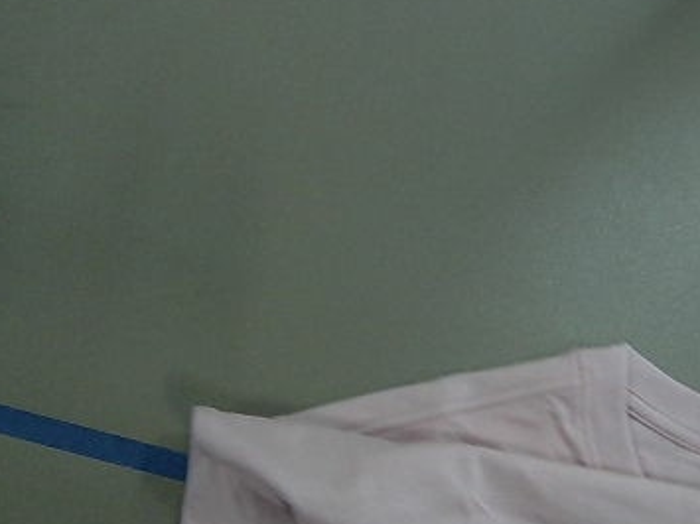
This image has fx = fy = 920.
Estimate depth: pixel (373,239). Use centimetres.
About 38.1 cm
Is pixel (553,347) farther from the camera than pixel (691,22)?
No
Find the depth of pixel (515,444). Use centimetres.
About 36.0 cm
